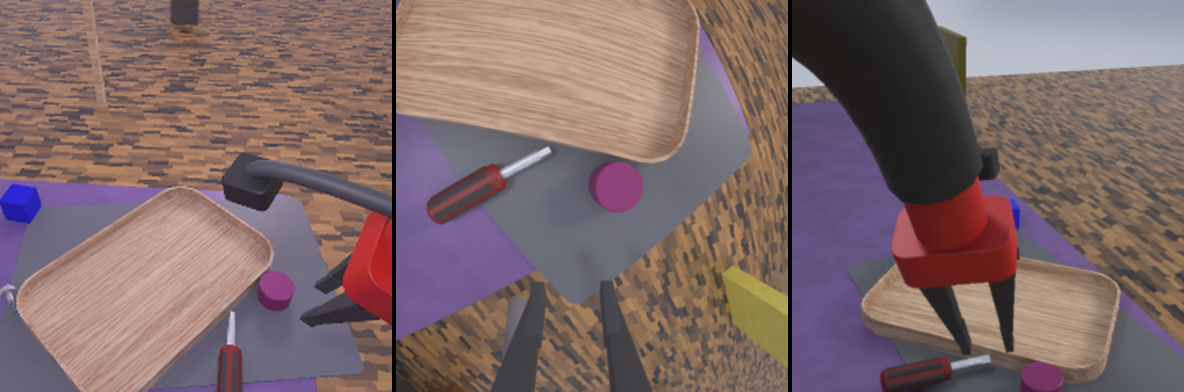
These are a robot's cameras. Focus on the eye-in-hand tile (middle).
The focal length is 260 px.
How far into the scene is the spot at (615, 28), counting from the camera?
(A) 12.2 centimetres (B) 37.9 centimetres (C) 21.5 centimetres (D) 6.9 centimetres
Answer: (C)
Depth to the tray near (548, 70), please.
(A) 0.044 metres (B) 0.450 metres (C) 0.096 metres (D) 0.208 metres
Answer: (D)
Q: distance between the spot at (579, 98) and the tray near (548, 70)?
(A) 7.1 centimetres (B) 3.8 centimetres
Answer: (B)
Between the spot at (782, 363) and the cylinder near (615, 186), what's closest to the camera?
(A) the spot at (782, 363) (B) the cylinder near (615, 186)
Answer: (B)
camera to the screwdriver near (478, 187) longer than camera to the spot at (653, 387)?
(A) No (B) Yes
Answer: (A)
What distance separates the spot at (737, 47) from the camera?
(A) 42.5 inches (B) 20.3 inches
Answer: (A)
